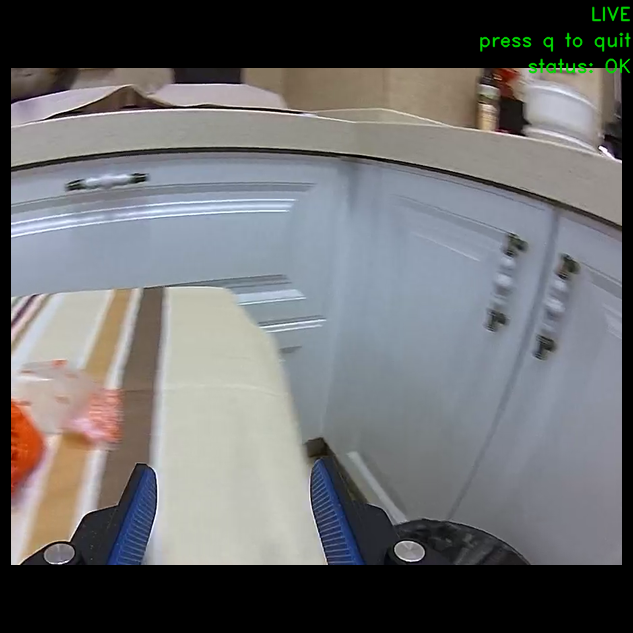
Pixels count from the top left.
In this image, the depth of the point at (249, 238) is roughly sixty-eight centimetres.
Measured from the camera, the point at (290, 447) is twenty-four centimetres away.
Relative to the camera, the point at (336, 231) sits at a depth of seventy-five centimetres.
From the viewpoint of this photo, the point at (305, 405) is ninety centimetres away.
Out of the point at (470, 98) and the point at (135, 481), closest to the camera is the point at (135, 481).
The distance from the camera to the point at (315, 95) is ninety-nine centimetres.
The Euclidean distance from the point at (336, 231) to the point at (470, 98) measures fifty-three centimetres.
